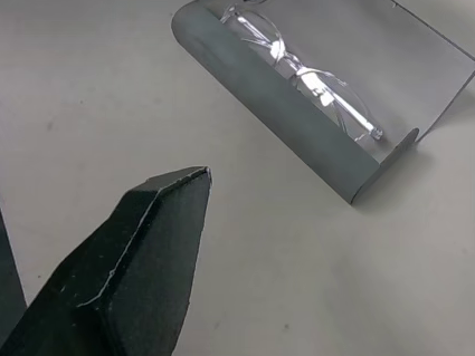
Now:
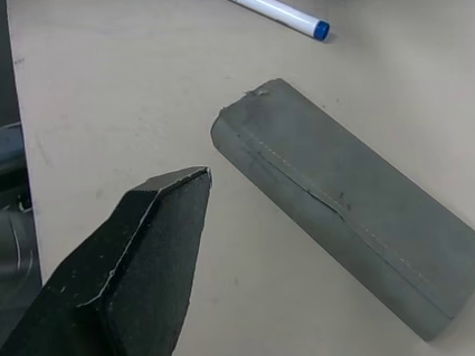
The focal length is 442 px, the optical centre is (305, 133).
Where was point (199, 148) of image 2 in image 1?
[149, 86]
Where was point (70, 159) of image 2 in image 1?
[18, 102]
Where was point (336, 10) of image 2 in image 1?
out of view
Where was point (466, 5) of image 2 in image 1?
out of view
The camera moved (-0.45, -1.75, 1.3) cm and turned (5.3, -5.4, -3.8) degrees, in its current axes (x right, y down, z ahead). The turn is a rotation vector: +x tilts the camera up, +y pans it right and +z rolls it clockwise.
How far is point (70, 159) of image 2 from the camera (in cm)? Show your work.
Same point in image 1: (18, 102)
Lens distortion: small
With the camera's turn undone = (18, 102) rotated by (-5.3, 5.4, 3.8) degrees = (76, 127)
Shift in y = 127 - 159 = -32 px
Pixels from centre = 127 - 133 = -6 px
Depth = (focal length * move down - pixels from centre * move ahead) / shift = (442 * (-1.75) - (-6) * 1.3) / (-32) = (-773.5 - (-7.8)) / (-32) = -765.7 / (-32) = 23.9 cm
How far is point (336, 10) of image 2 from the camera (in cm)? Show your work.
Same point in image 1: out of view, so can't triangulate
Depth: about 33.4 cm
